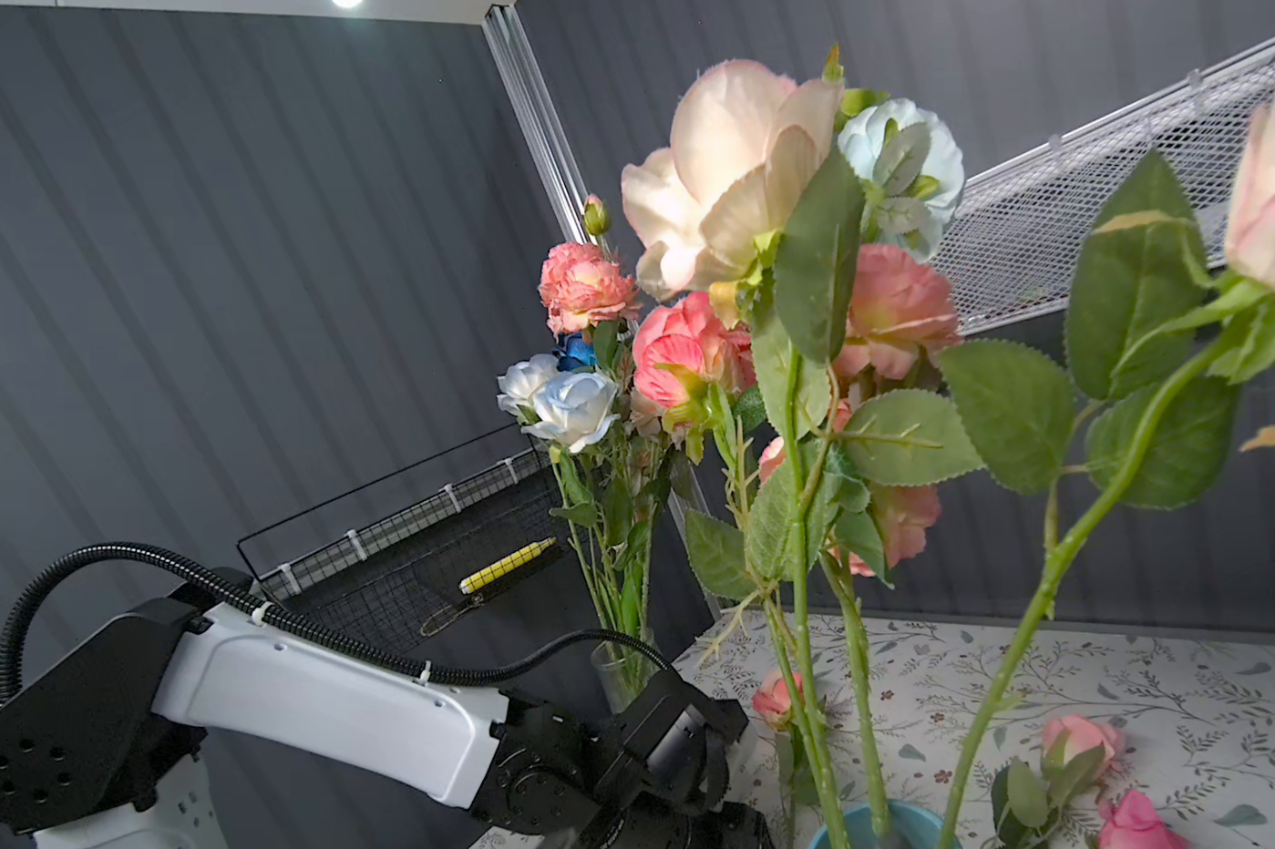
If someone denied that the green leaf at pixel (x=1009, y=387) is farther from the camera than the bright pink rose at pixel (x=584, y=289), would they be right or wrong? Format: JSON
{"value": "right"}
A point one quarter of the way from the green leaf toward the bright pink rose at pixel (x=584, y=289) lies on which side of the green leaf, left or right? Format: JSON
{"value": "left"}
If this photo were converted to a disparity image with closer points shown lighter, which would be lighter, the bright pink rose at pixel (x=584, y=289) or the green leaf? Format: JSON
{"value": "the green leaf"}
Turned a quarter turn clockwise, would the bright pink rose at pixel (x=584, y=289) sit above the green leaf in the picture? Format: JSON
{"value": "yes"}
